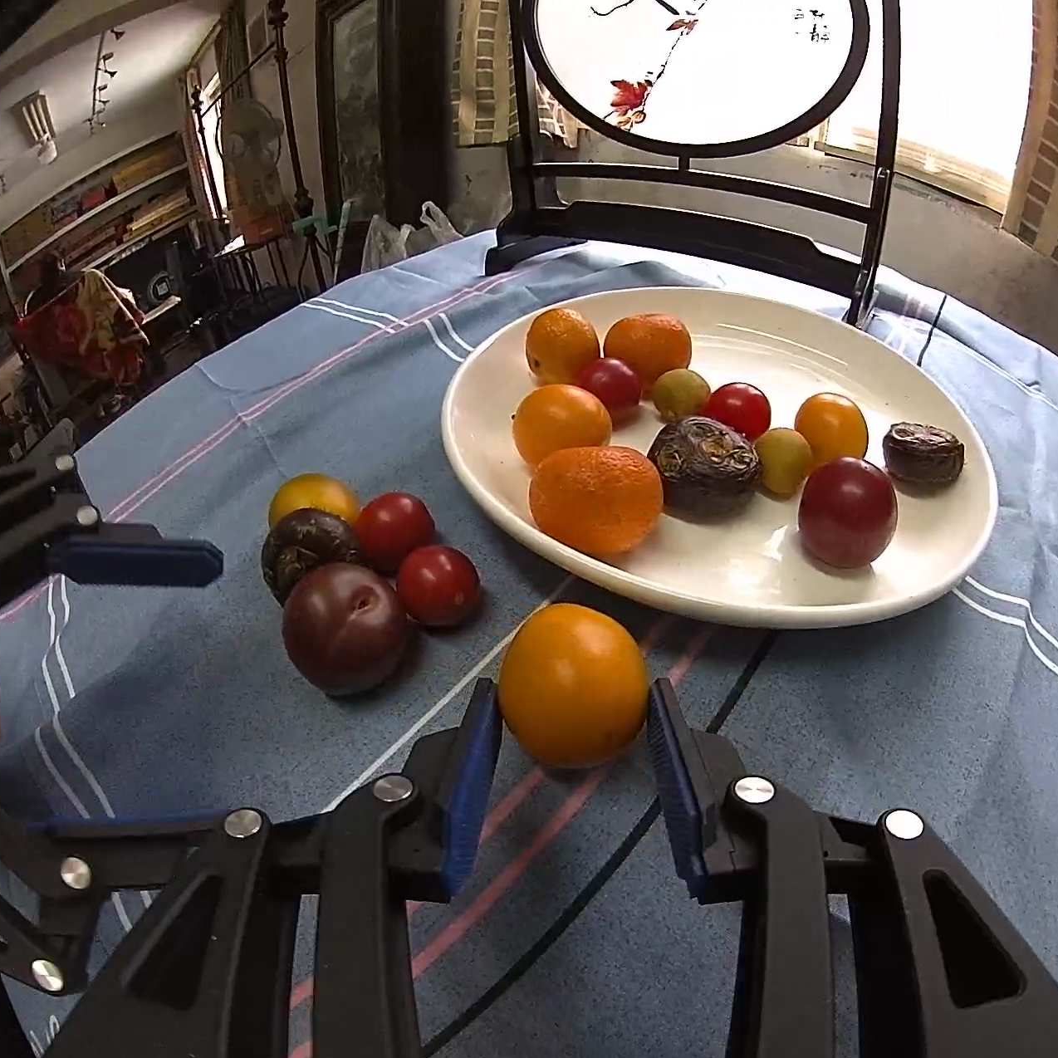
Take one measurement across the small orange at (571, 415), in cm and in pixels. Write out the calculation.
Actual size ~ 3.8 cm
Edges: (513, 434), (604, 405)
Apparent size = sqrt((604 - 513)**2 + (434 - 405)**2) = 96 px
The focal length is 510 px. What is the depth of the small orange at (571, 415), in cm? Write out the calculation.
Depth = focal length * actual size / apparent size = 510 * 3.8 / 96 = 20.2 cm
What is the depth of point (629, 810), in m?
0.131
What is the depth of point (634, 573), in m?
0.173
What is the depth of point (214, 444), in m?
0.270
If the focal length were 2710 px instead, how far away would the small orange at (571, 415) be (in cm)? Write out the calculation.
Depth = focal length * actual size / apparent size = 2710 * 3.8 / 96 = 107.3 cm
